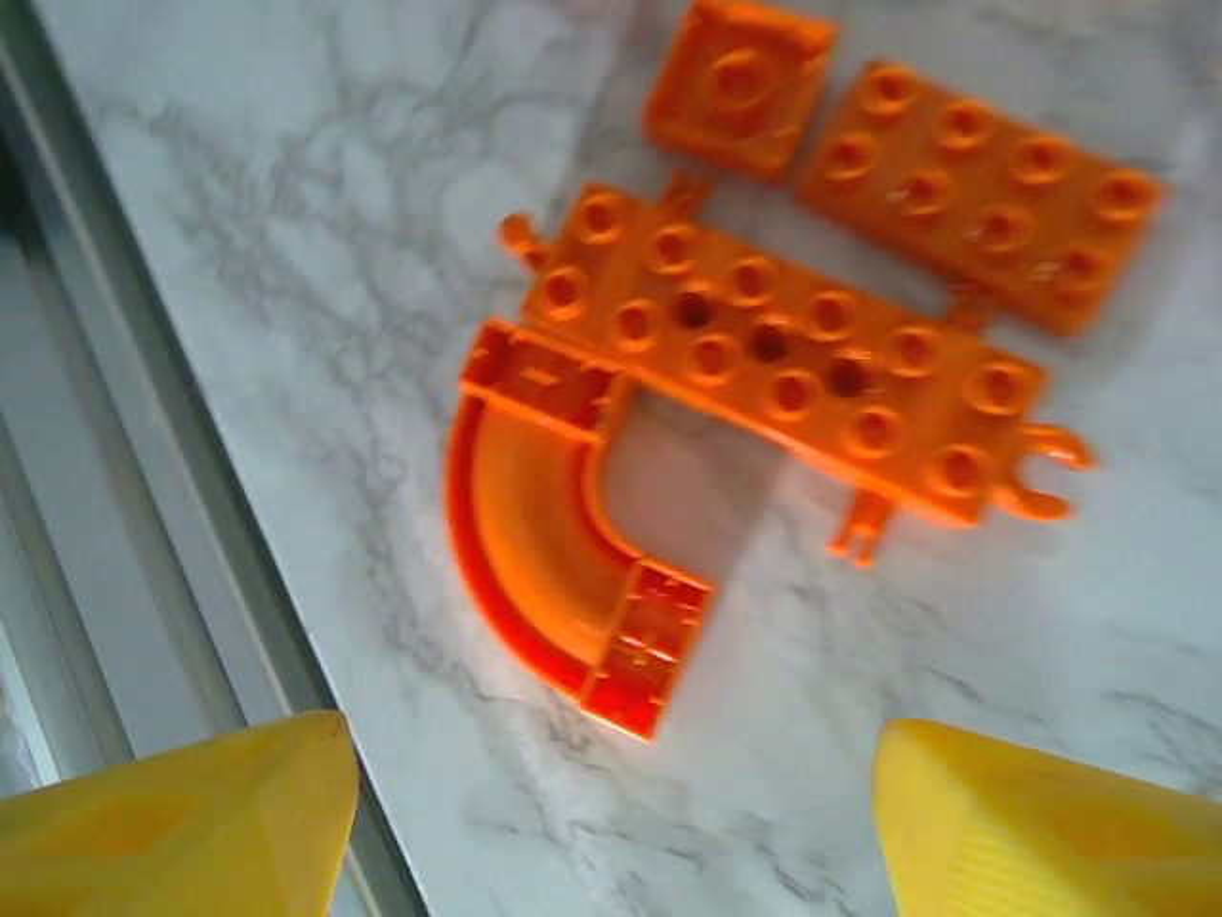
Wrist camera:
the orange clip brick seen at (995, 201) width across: 3.2 cm
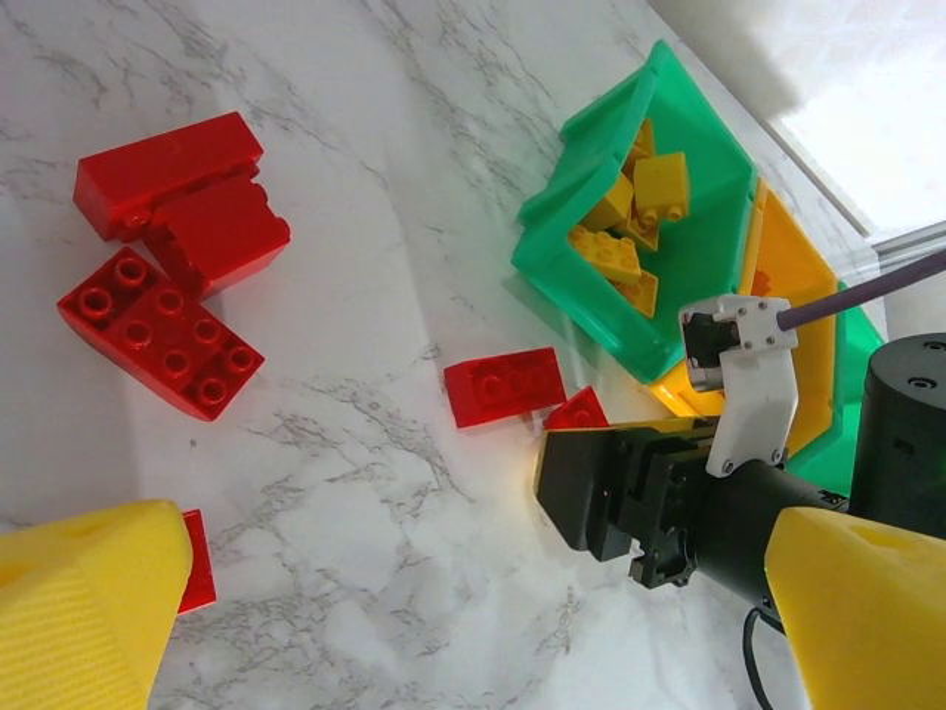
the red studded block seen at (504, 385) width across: 3.0 cm
